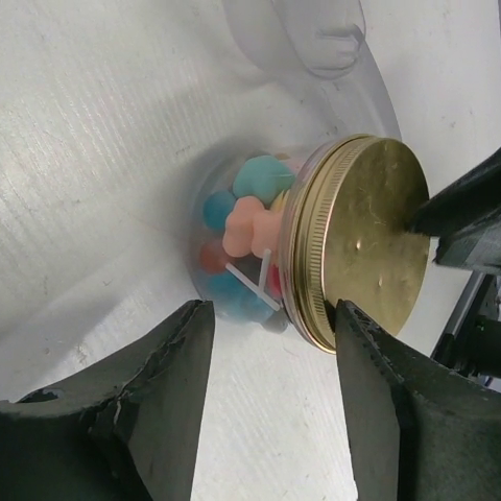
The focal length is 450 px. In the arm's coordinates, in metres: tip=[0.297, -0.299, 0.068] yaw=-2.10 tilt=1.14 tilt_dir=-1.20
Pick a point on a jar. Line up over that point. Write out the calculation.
Jar: pixel (302, 242)
Where the gripper would land: (171, 293)
Offset right in the image ≈ 0.004 m
Offset up in the image ≈ 0.022 m
Image right, in the arm's axes = (cos(yaw), sin(yaw)) = (cos(-2.10), sin(-2.10)) = (-0.505, -0.863)
Image up, in the arm's axes = (-sin(yaw), cos(yaw)) = (0.863, -0.505)
Move = offset right × image right + offset up × image up = 0.004 × (-0.505, -0.863) + 0.022 × (0.863, -0.505) = (0.017, -0.015) m
Target = tip + move = (0.297, -0.299) + (0.017, -0.015) = (0.314, -0.314) m
Length of the move = √(0.017² + (-0.015)²) = 0.023 m
Already lined up (within 0.02 m)? 0.023 ≥ 0.02, so no
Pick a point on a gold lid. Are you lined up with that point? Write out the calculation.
Gold lid: pixel (357, 256)
Where the gripper would land: (171, 293)
Offset right in the image ≈ 0.025 m
Offset up in the image ≈ 0.017 m
Image right, in the arm's axes = (cos(yaw), sin(yaw)) = (cos(-2.10), sin(-2.10)) = (-0.505, -0.863)
Image up, in the arm's axes = (-sin(yaw), cos(yaw)) = (0.863, -0.505)
Move = offset right × image right + offset up × image up = 0.025 × (-0.505, -0.863) + 0.017 × (0.863, -0.505) = (0.002, -0.030) m
Target = tip + move = (0.297, -0.299) + (0.002, -0.030) = (0.299, -0.329) m
Length of the move = √(0.002² + (-0.030)²) = 0.030 m
Lined up (within 0.02 m)? 0.030 ≥ 0.02, so no
